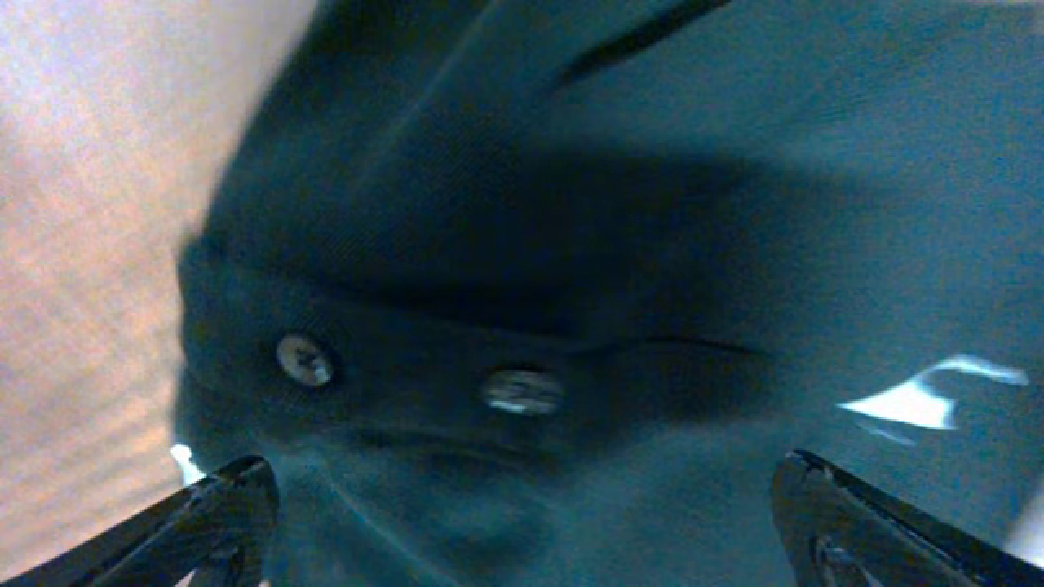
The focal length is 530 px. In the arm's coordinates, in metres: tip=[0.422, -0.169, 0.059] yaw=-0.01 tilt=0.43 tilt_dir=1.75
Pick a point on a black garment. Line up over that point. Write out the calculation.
Black garment: at (679, 203)
Going straight down, the gripper lands at: (541, 396)
Gap right in the picture ≈ 0.041 m
Gap up in the picture ≈ 0.059 m
Picture right, in the arm's axes = (cos(yaw), sin(yaw)) = (cos(-0.01), sin(-0.01)) = (1.000, -0.010)
Picture up, in the arm's axes = (-sin(yaw), cos(yaw)) = (0.010, 1.000)
Move = gap right · picture right + gap up · picture up = 0.041 · (1.000, -0.010) + 0.059 · (0.010, 1.000) = (0.042, 0.059) m
New position = tip + move = (0.422, -0.169) + (0.042, 0.059) = (0.464, -0.110) m
Distance to move = √(0.042² + 0.059²) = 0.072 m
Lined up to begin with (within 0.02 m)? 0.072 ≥ 0.02, so no
